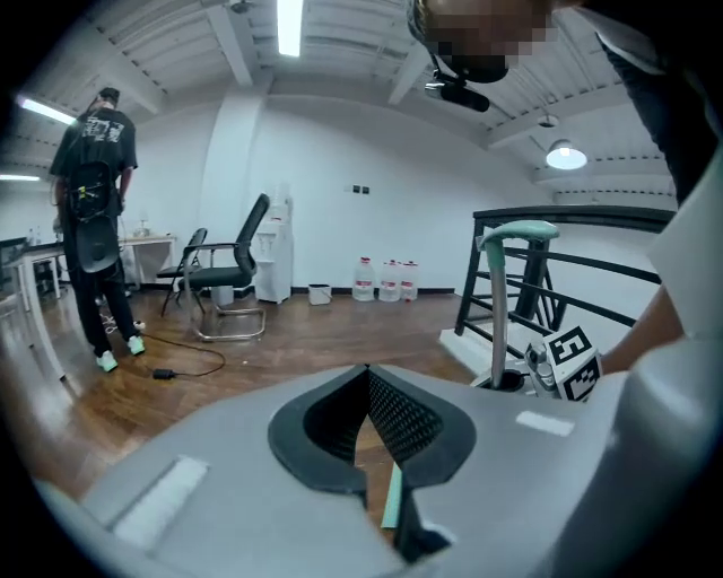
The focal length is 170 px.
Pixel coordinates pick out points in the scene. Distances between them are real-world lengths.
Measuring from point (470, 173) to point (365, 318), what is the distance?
2678mm

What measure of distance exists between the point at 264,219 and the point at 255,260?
42.0 centimetres

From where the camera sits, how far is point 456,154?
195.9 centimetres

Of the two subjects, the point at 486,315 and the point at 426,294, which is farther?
the point at 426,294

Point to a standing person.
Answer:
[96,213]

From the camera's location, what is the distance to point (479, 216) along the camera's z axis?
0.88m

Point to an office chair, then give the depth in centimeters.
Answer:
(231,277), 87.7 centimeters

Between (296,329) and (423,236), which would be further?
(423,236)

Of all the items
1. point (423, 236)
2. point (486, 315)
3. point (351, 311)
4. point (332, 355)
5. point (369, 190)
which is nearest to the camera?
point (332, 355)

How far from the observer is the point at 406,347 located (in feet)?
3.63

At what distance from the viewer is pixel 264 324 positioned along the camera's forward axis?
1199 millimetres

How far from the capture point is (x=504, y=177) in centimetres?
222.4

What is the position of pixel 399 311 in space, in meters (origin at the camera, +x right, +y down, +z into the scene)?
(0.383, 0.275, 1.765)

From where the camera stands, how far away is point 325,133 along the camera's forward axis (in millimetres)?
1585

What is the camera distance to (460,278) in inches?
101.08

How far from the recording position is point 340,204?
187.9cm

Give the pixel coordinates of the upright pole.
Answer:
(498, 327)

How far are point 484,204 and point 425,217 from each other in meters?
1.20

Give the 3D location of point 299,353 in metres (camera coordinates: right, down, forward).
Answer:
(-0.373, 0.408, 0.931)

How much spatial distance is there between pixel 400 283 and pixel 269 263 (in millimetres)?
1491
